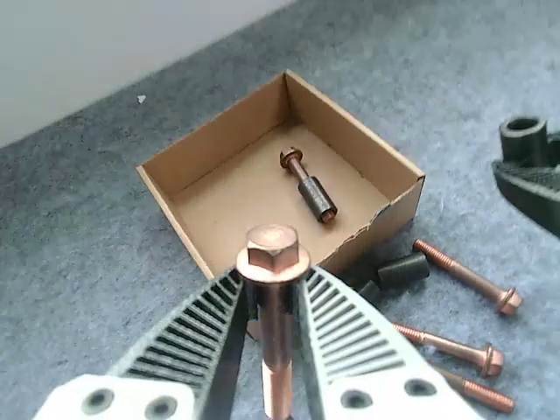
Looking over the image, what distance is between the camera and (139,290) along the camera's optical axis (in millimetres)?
306

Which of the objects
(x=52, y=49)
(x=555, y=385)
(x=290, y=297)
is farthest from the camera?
(x=52, y=49)

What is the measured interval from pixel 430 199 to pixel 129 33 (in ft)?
1.07

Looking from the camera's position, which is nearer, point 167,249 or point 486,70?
point 167,249

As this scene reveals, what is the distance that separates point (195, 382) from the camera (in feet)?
0.27

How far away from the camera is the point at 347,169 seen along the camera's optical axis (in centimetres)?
32.9

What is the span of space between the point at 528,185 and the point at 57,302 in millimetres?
326

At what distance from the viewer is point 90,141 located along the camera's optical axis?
0.40 meters

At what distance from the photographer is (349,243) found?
246 millimetres

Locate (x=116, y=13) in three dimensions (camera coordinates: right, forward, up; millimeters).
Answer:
(-155, 377, 186)

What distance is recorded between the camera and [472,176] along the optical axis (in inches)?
12.10

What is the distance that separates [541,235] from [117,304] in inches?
12.24

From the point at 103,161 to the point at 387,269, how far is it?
0.931 feet

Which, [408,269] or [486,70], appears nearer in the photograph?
[408,269]

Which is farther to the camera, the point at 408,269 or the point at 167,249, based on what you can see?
the point at 167,249

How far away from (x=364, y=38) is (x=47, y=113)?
13.36 inches

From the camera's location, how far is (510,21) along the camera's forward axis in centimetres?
38.6

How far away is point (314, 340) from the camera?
0.09 meters

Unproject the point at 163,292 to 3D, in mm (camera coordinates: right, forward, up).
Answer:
(-89, 301, -63)

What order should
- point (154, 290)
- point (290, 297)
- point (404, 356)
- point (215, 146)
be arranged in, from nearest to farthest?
point (404, 356) < point (290, 297) < point (154, 290) < point (215, 146)

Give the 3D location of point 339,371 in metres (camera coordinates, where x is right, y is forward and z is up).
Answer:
(0.013, 0.084, -0.034)

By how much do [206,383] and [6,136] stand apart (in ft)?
1.45

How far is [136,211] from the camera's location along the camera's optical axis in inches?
13.67
